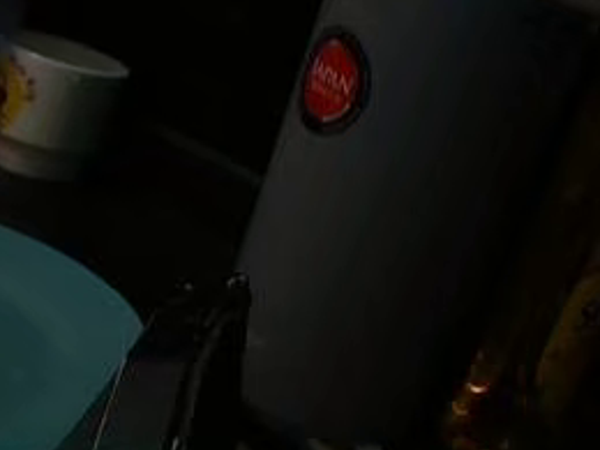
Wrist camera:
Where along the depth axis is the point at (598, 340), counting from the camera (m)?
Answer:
0.439 m
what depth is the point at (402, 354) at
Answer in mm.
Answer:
423 mm
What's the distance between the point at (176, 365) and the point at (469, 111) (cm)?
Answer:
31.6 cm
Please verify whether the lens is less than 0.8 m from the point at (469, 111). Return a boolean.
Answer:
true
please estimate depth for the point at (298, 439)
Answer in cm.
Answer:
43.5 cm
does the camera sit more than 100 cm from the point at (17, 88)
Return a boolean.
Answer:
false
